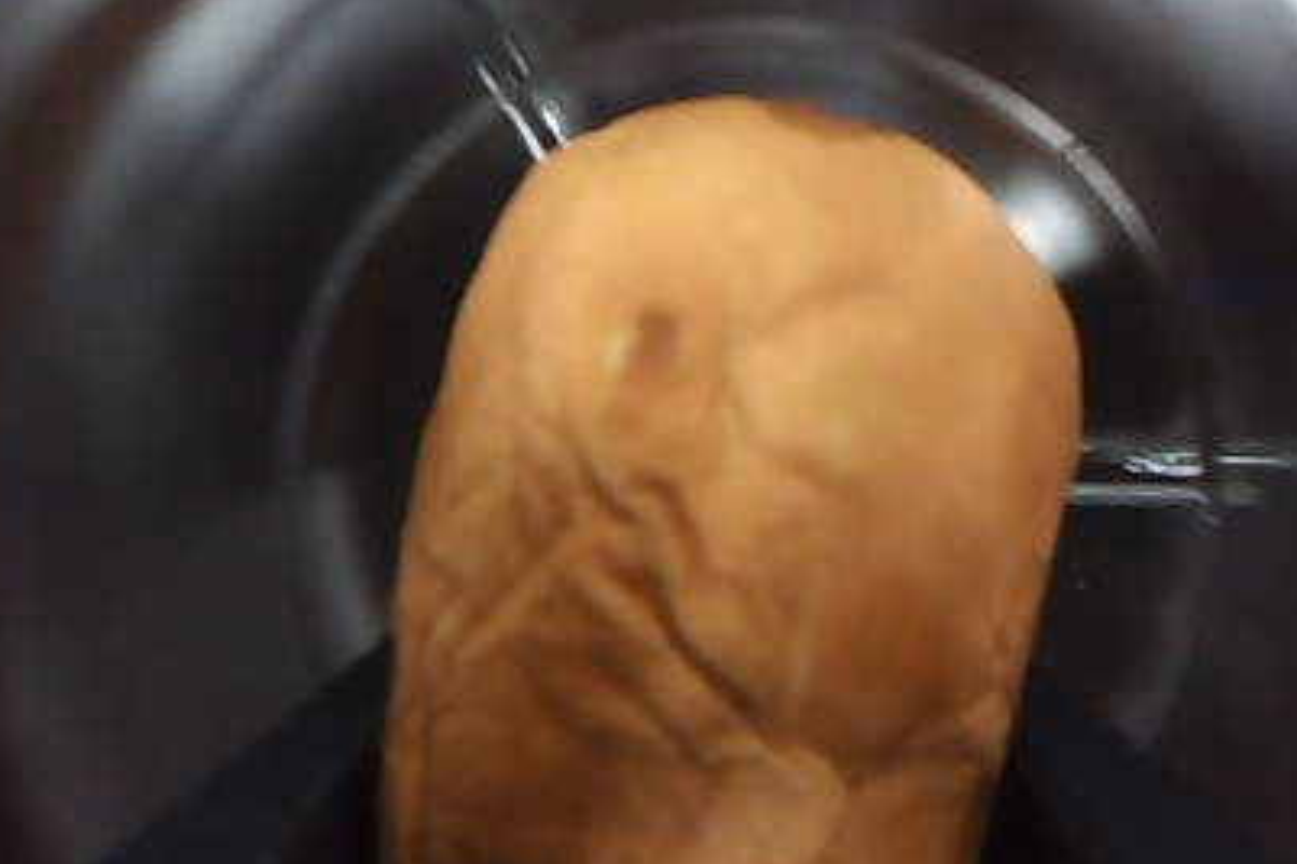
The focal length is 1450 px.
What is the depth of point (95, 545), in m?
0.145
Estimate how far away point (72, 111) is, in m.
0.141
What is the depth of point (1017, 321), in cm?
9.5
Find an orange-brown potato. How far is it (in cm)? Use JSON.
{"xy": [726, 590], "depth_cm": 8.4}
